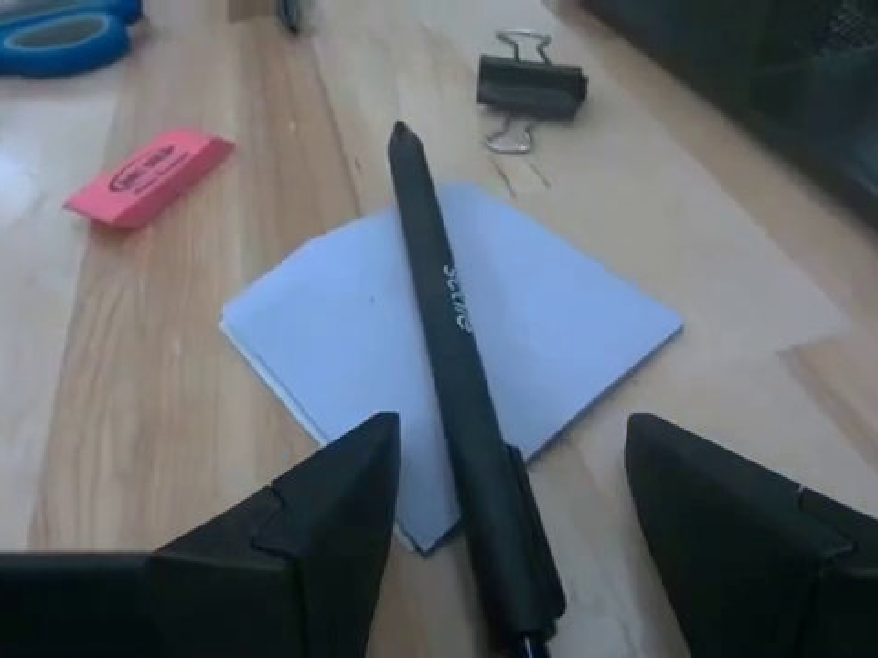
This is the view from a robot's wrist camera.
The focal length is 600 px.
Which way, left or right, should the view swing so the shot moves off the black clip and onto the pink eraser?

left

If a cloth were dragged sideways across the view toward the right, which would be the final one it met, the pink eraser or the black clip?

the black clip

